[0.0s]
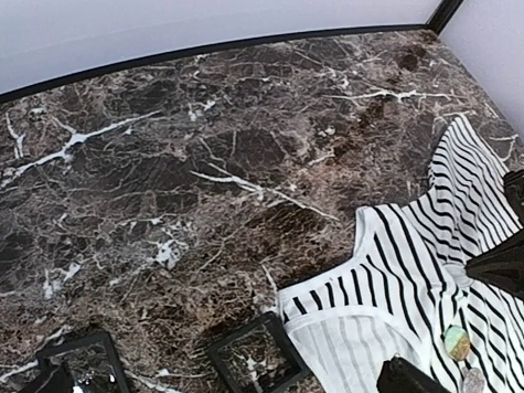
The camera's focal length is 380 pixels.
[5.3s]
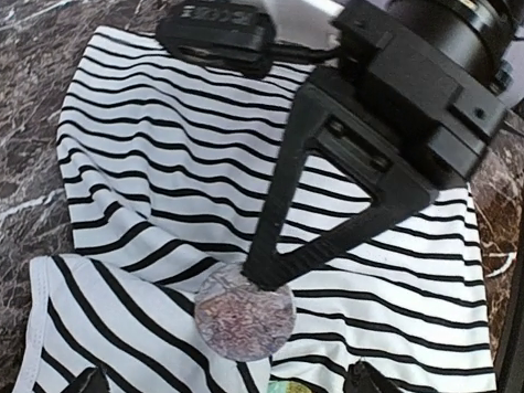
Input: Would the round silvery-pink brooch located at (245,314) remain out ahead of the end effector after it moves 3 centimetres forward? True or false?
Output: True
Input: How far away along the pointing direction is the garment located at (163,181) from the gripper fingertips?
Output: Around 18.2 centimetres
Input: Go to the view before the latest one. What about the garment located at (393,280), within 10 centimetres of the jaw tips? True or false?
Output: False
